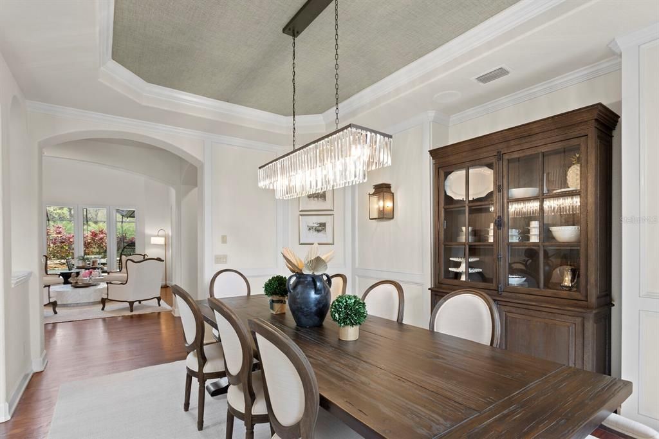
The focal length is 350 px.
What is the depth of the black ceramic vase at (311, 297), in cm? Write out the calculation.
Endpoints: (308, 273), (308, 328)
Actual span ≈ 33.3 cm
Apparent span = 328 − 273 = 55 px
Depth = focal length × actual span / apparent span = 350 × 33.3 / 55 = 211.9 cm
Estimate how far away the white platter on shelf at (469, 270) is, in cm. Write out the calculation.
Endpoints: (449, 270), (482, 270)
Actual span ≈ 30.1 cm
Apparent span = 482 − 449 = 33 px
Depth = focal length × actual span / apparent span = 350 × 30.1 / 33 = 319.2 cm
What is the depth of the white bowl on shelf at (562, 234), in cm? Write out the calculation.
Endpoints: (549, 230), (580, 229)
Actual span ≈ 21.5 cm
Apparent span = √((580 − 549)² + (230 − 229)²) = 31 px
Depth = focal length × actual span / apparent span = 350 × 21.5 / 31 = 242.7 cm
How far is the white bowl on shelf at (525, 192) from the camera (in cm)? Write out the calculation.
Endpoints: (508, 194), (538, 191)
Actual span ≈ 24.0 cm
Apparent span = √((538 − 508)² + (194 − 191)²) = 30 px
Depth = focal length × actual span / apparent span = 350 × 24.0 / 30 = 280.0 cm
